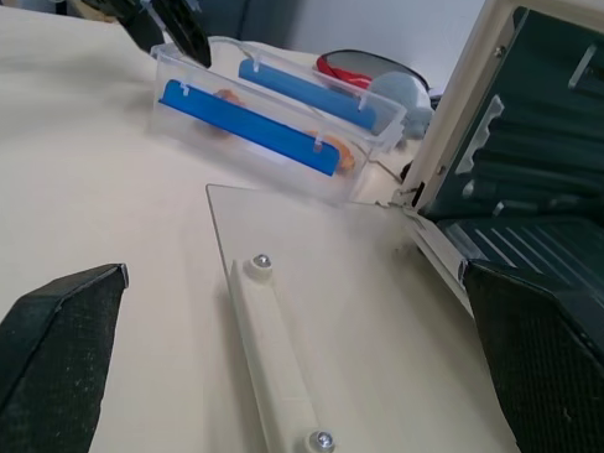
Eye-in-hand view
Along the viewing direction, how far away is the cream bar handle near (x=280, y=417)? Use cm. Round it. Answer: 18
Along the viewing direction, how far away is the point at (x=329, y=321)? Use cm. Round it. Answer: 27
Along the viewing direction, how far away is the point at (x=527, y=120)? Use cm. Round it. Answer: 33
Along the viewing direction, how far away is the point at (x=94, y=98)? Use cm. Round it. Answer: 43
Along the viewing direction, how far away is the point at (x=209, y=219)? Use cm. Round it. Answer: 32
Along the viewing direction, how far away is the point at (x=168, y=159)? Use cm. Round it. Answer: 38
